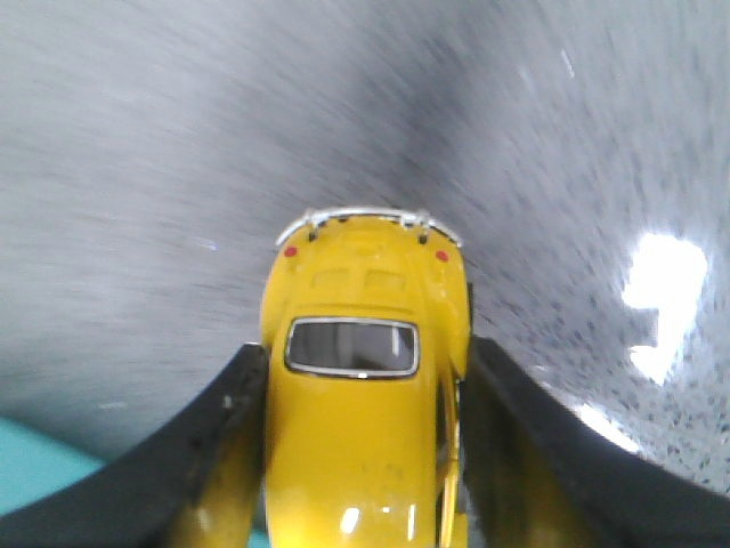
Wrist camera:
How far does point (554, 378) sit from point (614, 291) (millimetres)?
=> approximately 36 mm
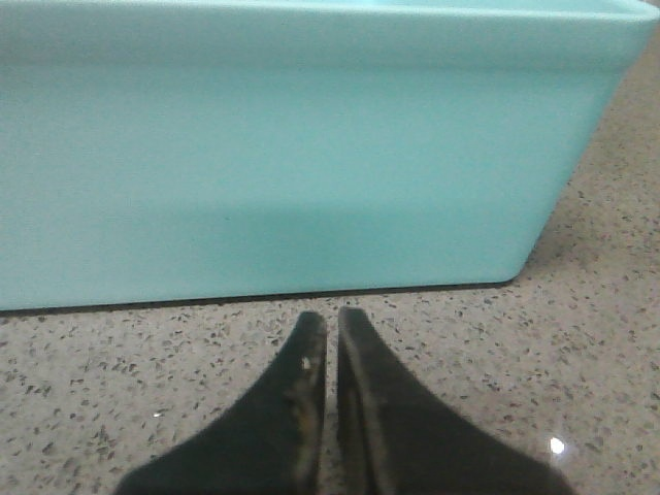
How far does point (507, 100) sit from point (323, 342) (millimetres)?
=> approximately 90 mm
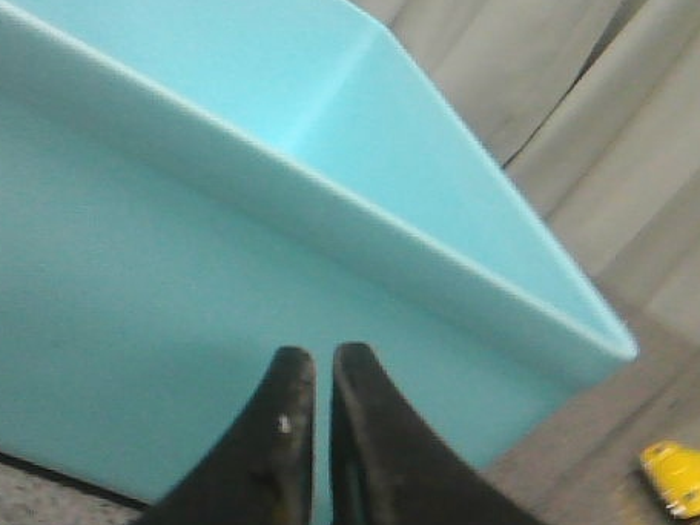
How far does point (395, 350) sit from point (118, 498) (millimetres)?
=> approximately 85 mm
